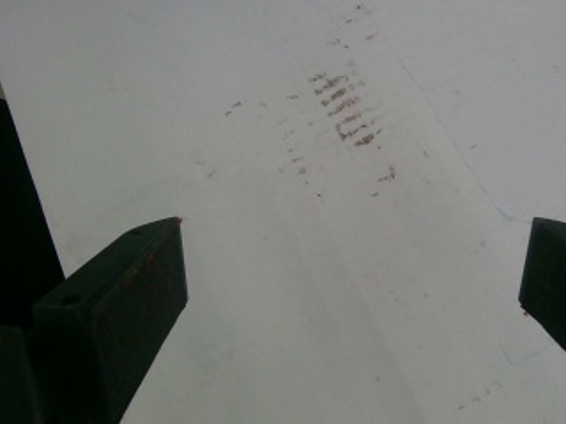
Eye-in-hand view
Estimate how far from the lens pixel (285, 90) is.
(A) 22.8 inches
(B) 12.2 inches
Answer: B
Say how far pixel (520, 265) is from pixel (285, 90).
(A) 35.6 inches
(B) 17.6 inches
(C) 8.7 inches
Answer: C
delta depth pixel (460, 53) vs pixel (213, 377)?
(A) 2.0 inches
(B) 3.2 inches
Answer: A
